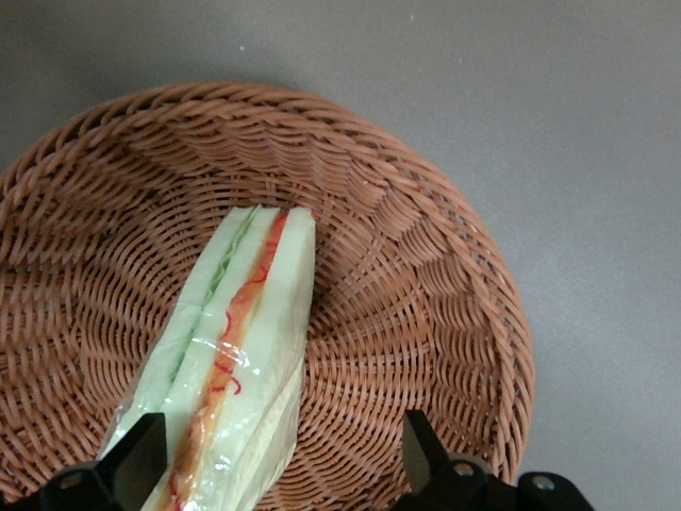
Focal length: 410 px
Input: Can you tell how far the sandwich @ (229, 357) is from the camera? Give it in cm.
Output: The sandwich @ (229, 357) sits about 15.7 centimetres away.
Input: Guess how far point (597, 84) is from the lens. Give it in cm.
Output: 21.6 centimetres.
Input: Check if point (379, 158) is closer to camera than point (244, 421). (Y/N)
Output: N.
